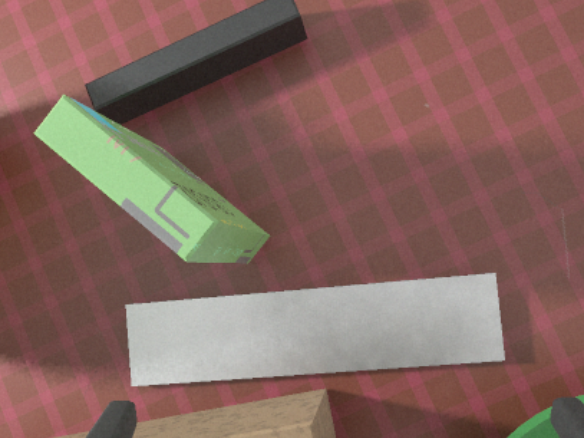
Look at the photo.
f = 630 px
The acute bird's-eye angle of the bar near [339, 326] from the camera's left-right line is 5 deg.
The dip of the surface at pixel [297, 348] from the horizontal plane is 0 deg.
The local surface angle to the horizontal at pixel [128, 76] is 0 deg.
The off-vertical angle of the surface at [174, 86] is 0 deg.
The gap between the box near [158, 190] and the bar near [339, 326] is 10 mm.
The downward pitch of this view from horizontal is 81 deg.
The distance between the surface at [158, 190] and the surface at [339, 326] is 85 mm.
